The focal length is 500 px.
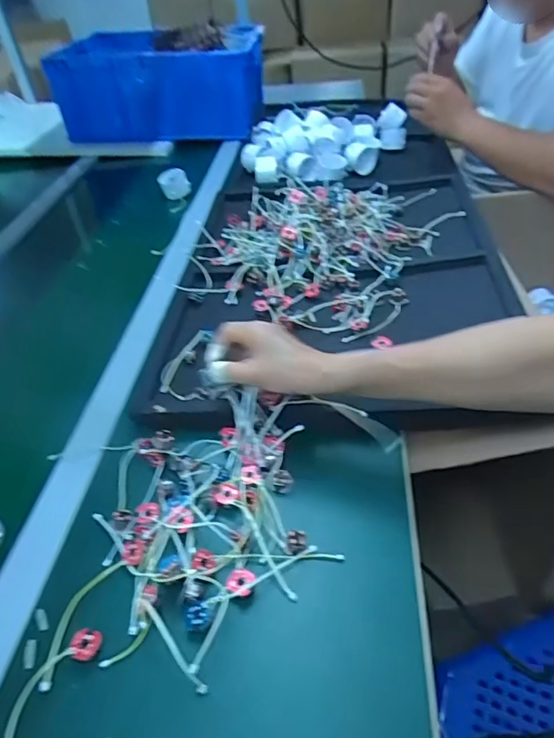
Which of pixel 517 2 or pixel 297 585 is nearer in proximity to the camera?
pixel 297 585

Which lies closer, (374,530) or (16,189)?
(374,530)

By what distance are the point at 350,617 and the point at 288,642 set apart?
55 mm

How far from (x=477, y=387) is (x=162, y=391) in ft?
1.064

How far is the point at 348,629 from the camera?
394mm

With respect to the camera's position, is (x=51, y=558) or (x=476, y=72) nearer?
(x=51, y=558)

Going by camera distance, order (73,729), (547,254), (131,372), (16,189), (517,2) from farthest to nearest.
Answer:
(16,189) > (547,254) > (517,2) > (131,372) > (73,729)

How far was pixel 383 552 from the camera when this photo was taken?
44.5cm

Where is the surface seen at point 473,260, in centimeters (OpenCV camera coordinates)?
(26.1, -14.4, 66.9)

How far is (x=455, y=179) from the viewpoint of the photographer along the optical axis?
889 mm

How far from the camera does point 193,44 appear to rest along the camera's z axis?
120.9 centimetres

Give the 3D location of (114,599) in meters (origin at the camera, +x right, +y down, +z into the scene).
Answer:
(-0.123, 0.175, 0.383)

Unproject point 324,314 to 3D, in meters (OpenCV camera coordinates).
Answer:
(0.059, -0.068, 0.629)

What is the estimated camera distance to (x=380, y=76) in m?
1.239

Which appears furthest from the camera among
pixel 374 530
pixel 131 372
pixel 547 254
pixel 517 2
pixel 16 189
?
pixel 16 189

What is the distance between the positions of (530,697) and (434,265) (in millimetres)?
524

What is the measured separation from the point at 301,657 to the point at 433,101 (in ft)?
2.987

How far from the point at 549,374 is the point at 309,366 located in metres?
0.180

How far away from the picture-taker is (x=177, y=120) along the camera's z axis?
1204mm

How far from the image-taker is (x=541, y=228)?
90.1 centimetres

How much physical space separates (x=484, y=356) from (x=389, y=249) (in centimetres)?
39.6

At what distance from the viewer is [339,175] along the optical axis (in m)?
0.952

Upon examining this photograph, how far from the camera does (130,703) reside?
33.7 centimetres
